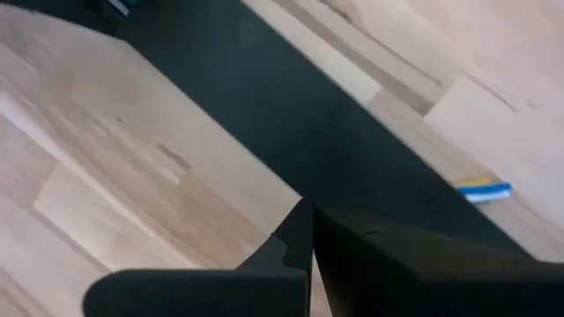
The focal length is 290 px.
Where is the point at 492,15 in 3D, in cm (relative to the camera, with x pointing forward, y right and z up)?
(15.9, 11.7, 8.1)

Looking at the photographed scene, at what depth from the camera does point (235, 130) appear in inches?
7.40

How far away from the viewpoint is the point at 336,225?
79 millimetres

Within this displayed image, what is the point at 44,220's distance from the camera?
0.712ft

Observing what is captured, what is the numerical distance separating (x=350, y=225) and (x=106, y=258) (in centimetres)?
21.3

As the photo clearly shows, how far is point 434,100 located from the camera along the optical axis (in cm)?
16.9

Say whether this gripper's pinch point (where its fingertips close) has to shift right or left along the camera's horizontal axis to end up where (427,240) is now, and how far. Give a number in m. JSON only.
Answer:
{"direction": "right", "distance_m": 0.020}

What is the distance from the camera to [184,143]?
19.4 cm

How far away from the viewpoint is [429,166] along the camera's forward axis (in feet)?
0.569

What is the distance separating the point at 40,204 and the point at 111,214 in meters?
0.059

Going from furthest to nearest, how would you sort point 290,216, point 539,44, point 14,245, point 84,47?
point 14,245 → point 84,47 → point 539,44 → point 290,216

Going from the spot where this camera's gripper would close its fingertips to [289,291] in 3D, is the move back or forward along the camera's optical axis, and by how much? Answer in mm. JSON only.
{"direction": "back", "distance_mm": 69}

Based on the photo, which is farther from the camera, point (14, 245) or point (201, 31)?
point (14, 245)

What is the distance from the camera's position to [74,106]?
20.2 cm

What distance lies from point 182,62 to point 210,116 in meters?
0.040

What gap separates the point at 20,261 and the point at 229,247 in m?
0.174

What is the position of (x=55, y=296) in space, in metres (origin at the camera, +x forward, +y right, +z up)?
(0.224, -0.182, -0.109)

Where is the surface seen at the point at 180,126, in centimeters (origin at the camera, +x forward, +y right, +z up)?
(19.3, -7.0, 2.3)

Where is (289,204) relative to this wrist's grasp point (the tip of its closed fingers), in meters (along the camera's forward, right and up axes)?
(0.080, -0.007, -0.011)

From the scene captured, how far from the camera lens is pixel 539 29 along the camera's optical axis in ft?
0.514

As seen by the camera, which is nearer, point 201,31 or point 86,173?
point 201,31

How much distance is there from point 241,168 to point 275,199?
0.100 ft

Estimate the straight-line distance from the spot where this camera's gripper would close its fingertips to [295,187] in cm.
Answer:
7.8

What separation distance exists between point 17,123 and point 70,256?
107 mm

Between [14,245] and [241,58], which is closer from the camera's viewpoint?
[241,58]

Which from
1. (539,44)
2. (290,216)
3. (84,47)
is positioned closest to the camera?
(290,216)

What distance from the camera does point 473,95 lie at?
16.5 centimetres
